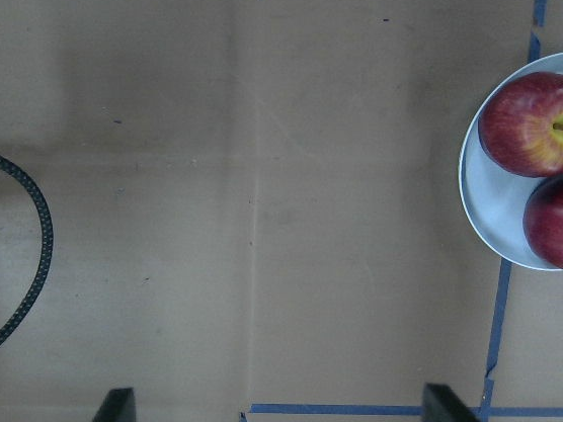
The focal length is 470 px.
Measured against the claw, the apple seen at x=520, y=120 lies right.
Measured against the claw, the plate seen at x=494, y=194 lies right.
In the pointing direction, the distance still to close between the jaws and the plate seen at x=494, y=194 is 26 centimetres.
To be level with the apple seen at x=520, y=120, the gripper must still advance 19 centimetres.
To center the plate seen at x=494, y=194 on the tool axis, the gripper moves 21 centimetres right and 6 centimetres up.
